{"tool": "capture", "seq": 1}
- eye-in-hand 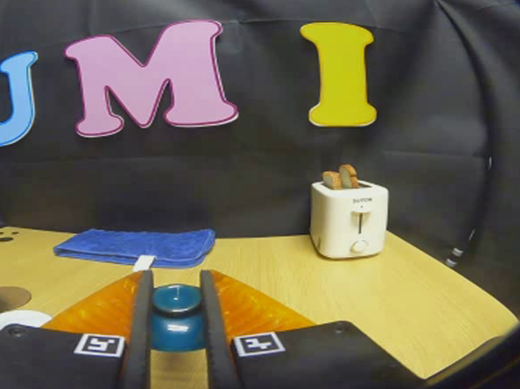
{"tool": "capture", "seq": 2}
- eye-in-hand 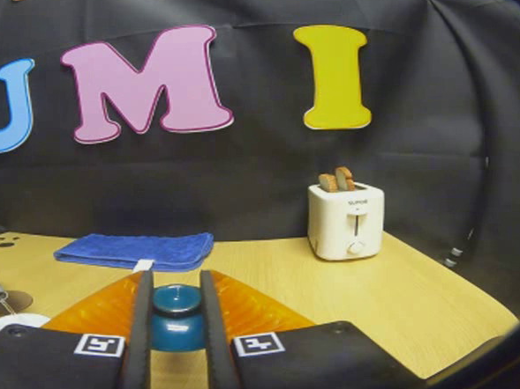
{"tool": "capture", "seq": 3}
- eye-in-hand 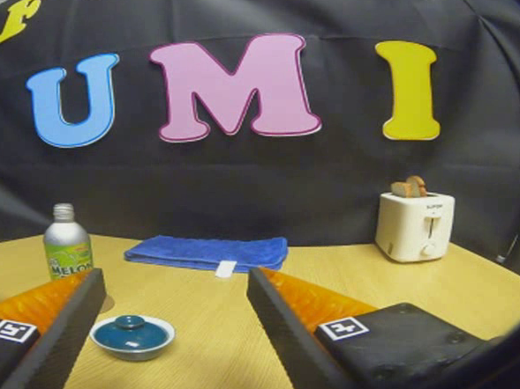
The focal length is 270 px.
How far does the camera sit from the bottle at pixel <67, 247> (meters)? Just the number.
0.245
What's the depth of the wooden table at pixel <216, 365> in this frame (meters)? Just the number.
0.217
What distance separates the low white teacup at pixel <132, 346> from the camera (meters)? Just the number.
0.193
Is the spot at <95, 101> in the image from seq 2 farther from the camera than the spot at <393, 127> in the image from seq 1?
no
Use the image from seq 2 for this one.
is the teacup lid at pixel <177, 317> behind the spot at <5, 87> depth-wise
no
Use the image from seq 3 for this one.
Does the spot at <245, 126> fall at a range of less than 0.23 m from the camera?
no
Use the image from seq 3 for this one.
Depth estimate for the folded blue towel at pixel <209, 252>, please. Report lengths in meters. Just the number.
0.572
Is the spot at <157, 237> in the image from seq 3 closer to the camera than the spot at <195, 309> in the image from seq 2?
no
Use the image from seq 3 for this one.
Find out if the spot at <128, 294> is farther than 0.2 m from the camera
yes
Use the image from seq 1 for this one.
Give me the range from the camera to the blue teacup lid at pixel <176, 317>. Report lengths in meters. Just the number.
0.107
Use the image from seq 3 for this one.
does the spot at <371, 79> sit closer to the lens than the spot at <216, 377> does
no
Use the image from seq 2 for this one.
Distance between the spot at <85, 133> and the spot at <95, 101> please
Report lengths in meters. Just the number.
0.085
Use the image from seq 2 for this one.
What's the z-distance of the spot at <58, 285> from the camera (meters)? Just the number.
0.351
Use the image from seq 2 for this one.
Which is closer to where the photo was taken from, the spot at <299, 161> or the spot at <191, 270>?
spot at <191, 270>
